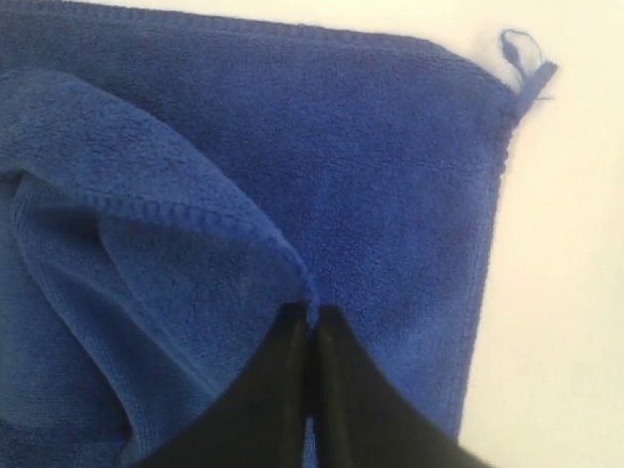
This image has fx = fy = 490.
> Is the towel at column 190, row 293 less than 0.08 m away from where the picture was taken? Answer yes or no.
No.
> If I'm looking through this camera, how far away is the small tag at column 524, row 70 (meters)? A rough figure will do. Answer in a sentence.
In camera coordinates, the small tag at column 524, row 70 has a depth of 0.18 m.
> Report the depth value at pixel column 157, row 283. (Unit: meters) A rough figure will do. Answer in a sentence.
Pixel column 157, row 283 has a depth from the camera of 0.16 m.
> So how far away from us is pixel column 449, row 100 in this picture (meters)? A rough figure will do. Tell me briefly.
Pixel column 449, row 100 sits 0.18 m from the camera.
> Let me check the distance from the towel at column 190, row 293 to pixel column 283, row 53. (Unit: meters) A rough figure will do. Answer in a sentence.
Pixel column 283, row 53 lies at a distance from the towel at column 190, row 293 of about 0.10 m.
